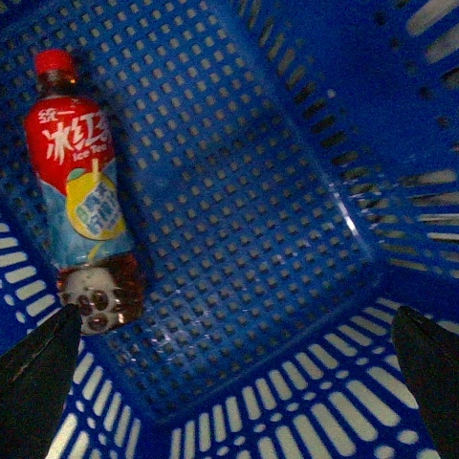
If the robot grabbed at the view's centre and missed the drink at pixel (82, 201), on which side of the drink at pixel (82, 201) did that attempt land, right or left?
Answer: right
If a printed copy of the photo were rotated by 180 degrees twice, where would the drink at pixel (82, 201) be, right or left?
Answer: left
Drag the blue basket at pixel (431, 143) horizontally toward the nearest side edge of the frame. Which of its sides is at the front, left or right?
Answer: right
